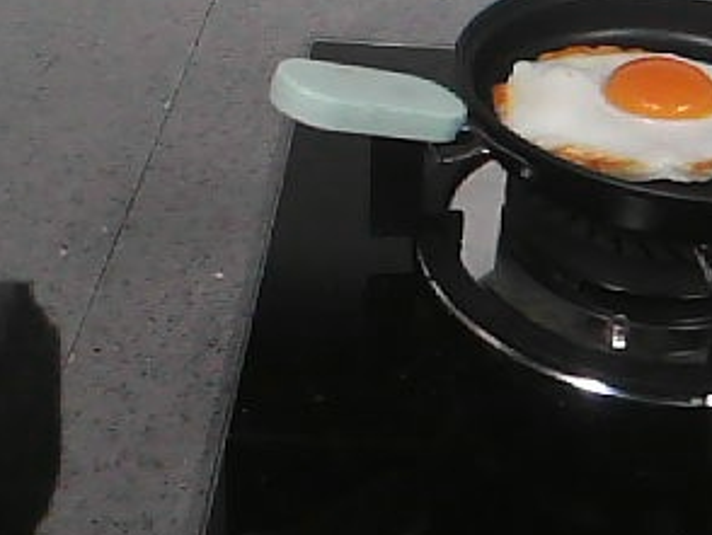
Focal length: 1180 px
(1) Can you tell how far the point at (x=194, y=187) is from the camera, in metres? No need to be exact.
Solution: Roughly 0.51 m
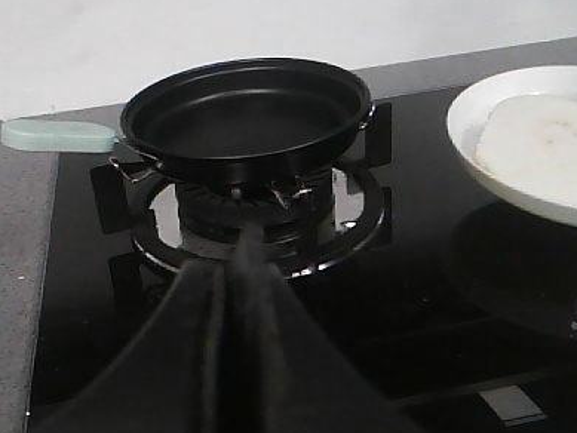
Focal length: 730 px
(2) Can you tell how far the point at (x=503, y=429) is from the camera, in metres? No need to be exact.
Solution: Roughly 0.35 m
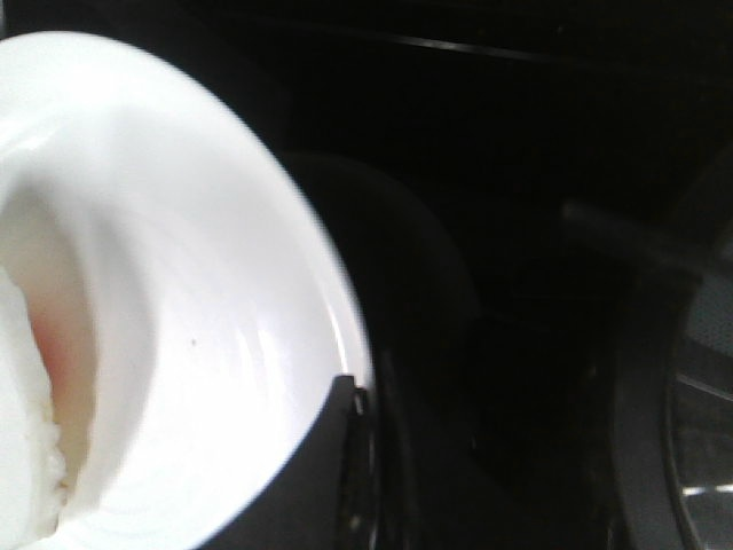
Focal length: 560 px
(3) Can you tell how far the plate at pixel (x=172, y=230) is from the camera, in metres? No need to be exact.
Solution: Roughly 0.15 m
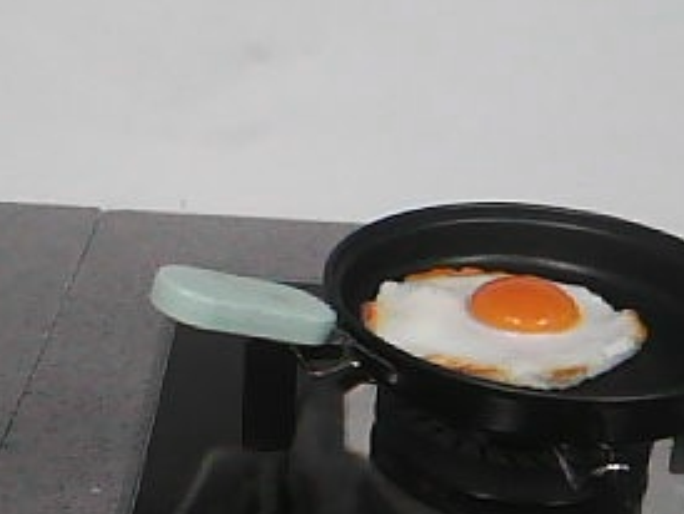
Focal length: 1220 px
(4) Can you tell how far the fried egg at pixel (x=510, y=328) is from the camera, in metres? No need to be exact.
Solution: Roughly 0.46 m
